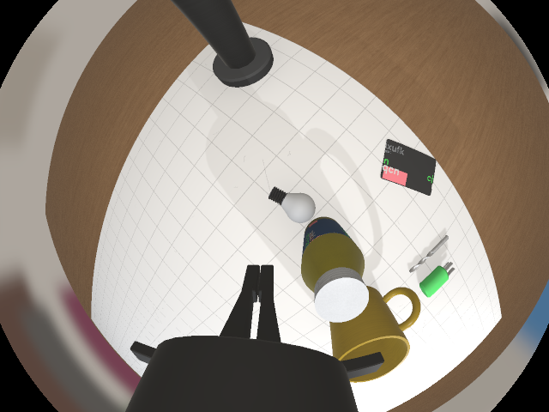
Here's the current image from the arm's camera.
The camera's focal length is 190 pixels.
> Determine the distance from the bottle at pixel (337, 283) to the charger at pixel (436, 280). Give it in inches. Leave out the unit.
8.9
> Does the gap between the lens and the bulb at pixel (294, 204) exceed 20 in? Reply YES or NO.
NO
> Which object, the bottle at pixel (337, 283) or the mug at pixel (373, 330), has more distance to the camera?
mug
